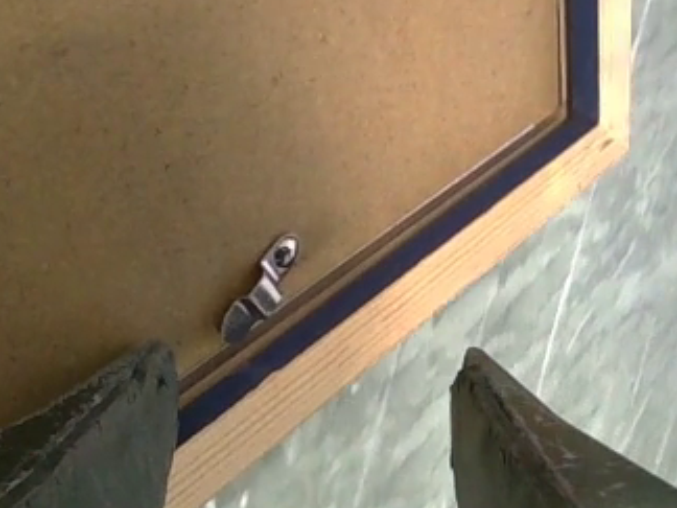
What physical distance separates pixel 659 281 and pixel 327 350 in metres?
0.186

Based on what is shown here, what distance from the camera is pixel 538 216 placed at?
0.223 m

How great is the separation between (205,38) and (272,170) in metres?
0.028

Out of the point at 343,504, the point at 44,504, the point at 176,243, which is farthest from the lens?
the point at 343,504

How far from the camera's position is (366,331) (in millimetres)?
186

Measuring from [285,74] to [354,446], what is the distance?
100 mm

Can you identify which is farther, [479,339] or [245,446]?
[479,339]

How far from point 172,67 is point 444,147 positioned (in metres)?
0.074

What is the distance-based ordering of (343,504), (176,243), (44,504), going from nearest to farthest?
1. (44,504)
2. (176,243)
3. (343,504)

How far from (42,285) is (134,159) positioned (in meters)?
0.023

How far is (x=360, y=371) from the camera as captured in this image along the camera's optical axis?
19.1 centimetres

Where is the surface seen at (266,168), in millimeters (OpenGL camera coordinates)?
(-13, 15, -158)

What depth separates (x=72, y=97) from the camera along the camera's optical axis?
0.126 meters

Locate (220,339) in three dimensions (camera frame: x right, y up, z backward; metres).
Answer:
(-0.021, -0.016, -0.164)

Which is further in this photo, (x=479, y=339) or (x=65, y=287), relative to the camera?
(x=479, y=339)

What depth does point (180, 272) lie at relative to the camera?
0.152 meters

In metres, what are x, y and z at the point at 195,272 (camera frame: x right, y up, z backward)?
(-0.024, -0.003, -0.154)

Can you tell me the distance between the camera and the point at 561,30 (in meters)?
0.211

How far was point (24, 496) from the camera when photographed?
84mm

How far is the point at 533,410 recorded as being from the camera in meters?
0.111

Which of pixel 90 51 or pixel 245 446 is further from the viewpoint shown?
pixel 245 446

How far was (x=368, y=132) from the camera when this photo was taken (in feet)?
0.571

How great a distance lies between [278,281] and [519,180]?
70 millimetres
